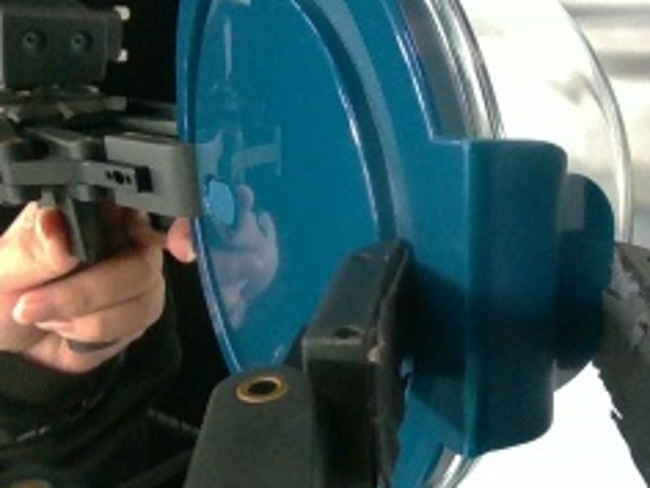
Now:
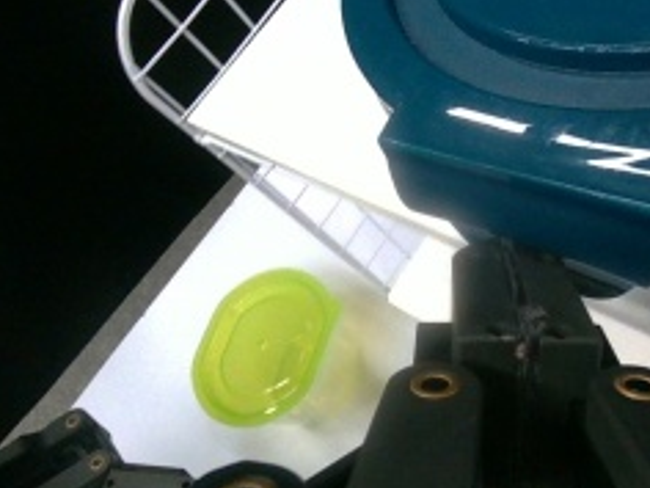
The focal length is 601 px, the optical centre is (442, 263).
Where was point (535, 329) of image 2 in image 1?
moved
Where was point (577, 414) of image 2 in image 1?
on the gripper
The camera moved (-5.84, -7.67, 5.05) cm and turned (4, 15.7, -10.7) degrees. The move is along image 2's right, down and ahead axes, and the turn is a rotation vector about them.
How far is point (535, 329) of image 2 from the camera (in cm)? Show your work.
In image 1: it moved, so can't triangulate
Estimated depth ~ 7.9 cm
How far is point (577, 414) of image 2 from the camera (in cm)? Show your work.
In image 1: it moves with the camera, so can't triangulate
Estimated depth ~ 7.8 cm
